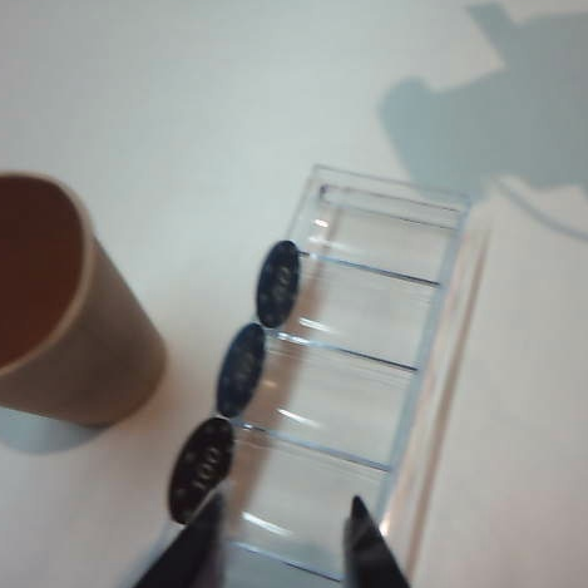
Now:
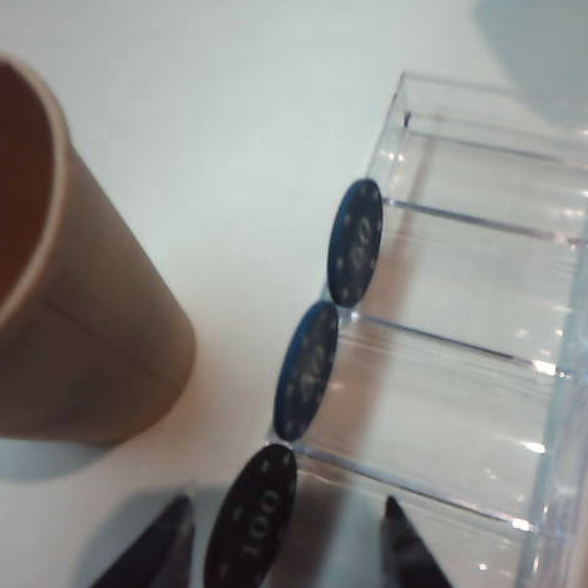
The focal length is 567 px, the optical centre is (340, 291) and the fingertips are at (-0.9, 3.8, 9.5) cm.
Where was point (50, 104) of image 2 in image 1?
[82, 211]
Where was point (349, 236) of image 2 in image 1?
[271, 279]
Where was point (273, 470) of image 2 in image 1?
[215, 434]
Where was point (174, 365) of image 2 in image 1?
[150, 367]
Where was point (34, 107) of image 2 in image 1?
[68, 208]
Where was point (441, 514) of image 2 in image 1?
[331, 464]
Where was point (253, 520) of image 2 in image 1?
[201, 466]
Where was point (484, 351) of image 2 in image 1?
[365, 357]
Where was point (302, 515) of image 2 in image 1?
[237, 469]
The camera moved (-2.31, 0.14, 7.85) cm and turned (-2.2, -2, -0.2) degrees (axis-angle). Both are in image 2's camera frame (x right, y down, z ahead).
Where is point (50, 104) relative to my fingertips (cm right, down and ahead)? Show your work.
Match in image 1: (82, 211)
Lens distortion: small
Corrected for the turn = (82, 211) rotated by (2.2, 2, 0.2) degrees = (104, 189)
Shift in y = 189 - 104 = 85 px
Pixels from centre = 189 - 291 = -102 px
Depth = (focal length · move down - pixels from centre · move ahead) / shift = (567 · 0.14 - (-102) · 7.85) / 85 = (79.38 - (-800.7)) / 85 = 880.08 / 85 = 10.4 cm
Right of the camera = (x - centre x) · depth / focal length = (50 - 340) · 10.4 / 567 = -5.3 cm
Down from the camera = (y - centre y) · depth / focal length = (104 - 291) · 10.4 / 567 = -3.4 cm
From the fingertips = (right, down, depth) - fingertips = (-5.3, -3.4, 10.4) - (-0.9, 3.8, 9.5) = (-4.4, -7.2, 0.9) cm
Is that point where the fingertips would close? no
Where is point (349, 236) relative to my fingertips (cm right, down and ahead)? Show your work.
Match in image 1: (271, 279)
Lens distortion: small
Corrected for the turn = (271, 279) rotated by (2.2, 2, 0.2) degrees = (291, 257)
Shift in x = 291 - 349 = -58 px
Pixels from centre = 291 - 340 = -49 px
Depth = (focal length · move right - pixels from centre · move ahead) / shift = (567 · (-2.31) - (-49) · 7.85) / (-58) = (-1309.77 - (-384.65)) / (-58) = -925.12 / (-58) = 16.0 cm
Right of the camera = (x - centre x) · depth / focal length = (349 - 340) · 16.0 / 567 = 0.3 cm
Down from the camera = (y - centre y) · depth / focal length = (236 - 291) · 16.0 / 567 = -1.6 cm
From the fingertips = (right, down, depth) - fingertips = (0.3, -1.6, 16.0) - (-0.9, 3.8, 9.5) = (1.2, -5.4, 6.5) cm
Is that point where the fingertips would close? no
